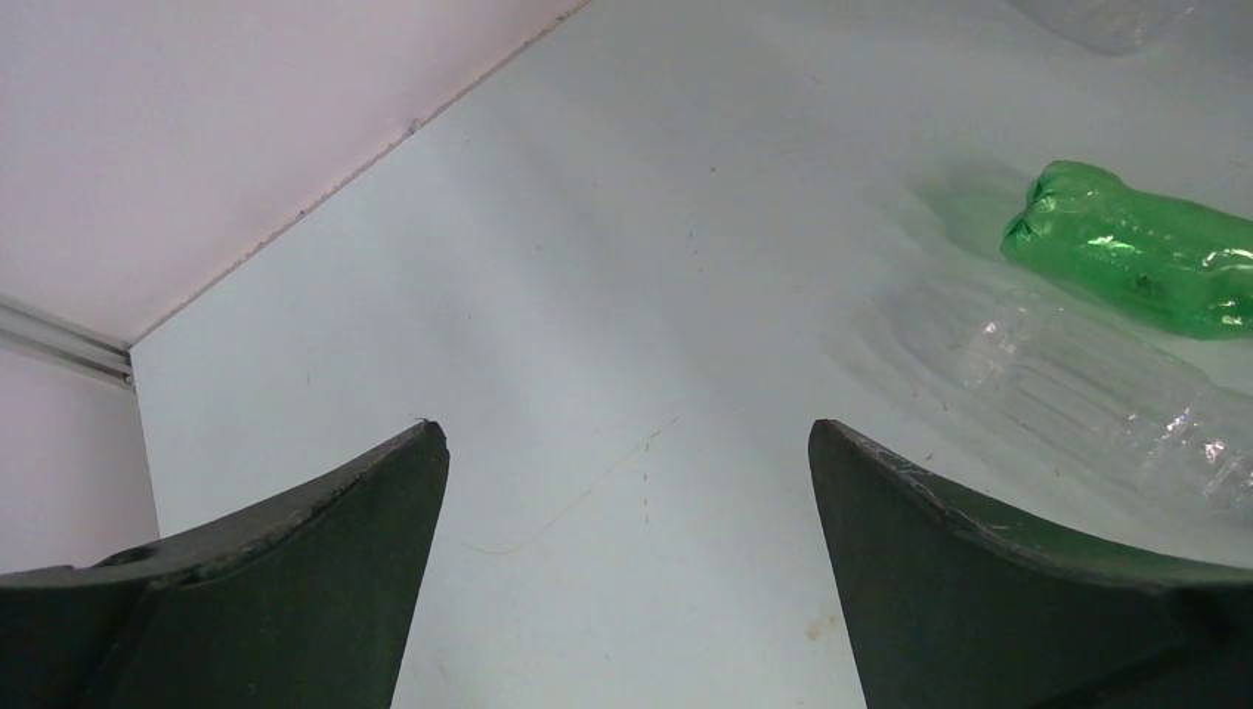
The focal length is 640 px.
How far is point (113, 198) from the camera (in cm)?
53.2
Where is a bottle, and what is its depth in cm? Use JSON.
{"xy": [1150, 250], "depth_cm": 30.8}
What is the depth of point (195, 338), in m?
0.59
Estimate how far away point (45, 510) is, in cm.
48.6
